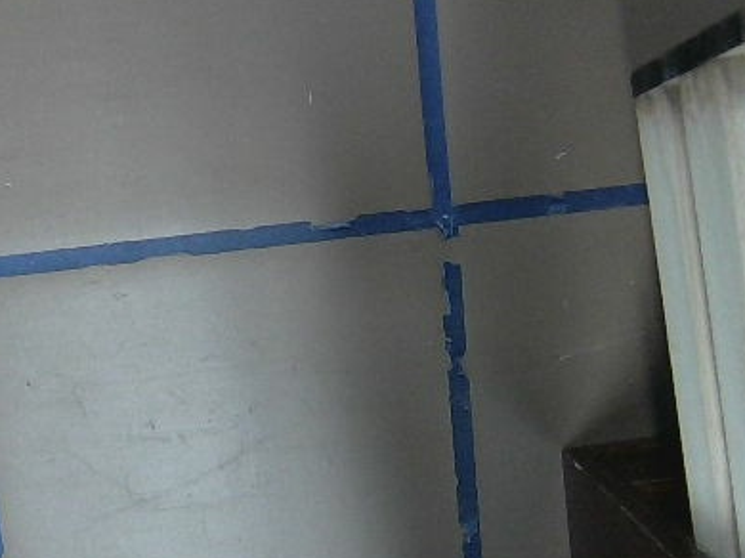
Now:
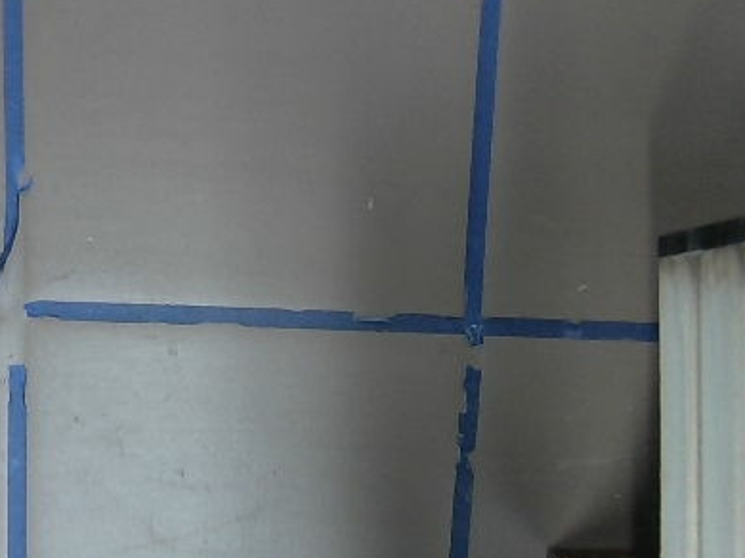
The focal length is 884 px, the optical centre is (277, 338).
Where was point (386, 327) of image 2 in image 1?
[349, 233]
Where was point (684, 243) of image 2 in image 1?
[660, 73]
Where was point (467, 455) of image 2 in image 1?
[458, 360]
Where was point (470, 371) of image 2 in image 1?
[449, 267]
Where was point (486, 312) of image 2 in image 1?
[456, 199]
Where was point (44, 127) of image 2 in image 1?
out of view
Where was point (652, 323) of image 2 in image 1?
[642, 181]
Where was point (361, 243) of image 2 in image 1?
[307, 143]
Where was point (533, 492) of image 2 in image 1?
[538, 390]
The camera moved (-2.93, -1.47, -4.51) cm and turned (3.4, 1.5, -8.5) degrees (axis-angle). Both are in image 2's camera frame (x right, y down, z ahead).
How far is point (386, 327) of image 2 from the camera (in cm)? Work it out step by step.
Same point in image 1: (349, 233)
Lens distortion: small
Corrected for the turn = (349, 233) rotated by (-3.4, -1.5, 8.5) degrees = (336, 296)
Disparity in x = 336 - 386 = -50 px
Pixels from centre = 336 - 277 = 59 px
Depth = (focal length * move right - pixels from centre * move ahead) / disparity = (884 * (-2.93) - 59 * (-4.51)) / (-50) = (-2590.12 - (-266.09)) / (-50) = -2324.03 / (-50) = 46.5 cm
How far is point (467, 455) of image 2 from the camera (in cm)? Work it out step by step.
Same point in image 1: (458, 360)
Lens distortion: small
Corrected for the turn = (458, 360) rotated by (-3.4, -1.5, 8.5) degrees = (426, 437)
Disparity in x = 426 - 467 = -41 px
Pixels from centre = 426 - 277 = 149 px
Depth = (focal length * move right - pixels from centre * move ahead) / disparity = (884 * (-2.93) - 149 * (-4.51)) / (-41) = (-2590.12 - (-671.99)) / (-41) = -1918.13 / (-41) = 46.8 cm
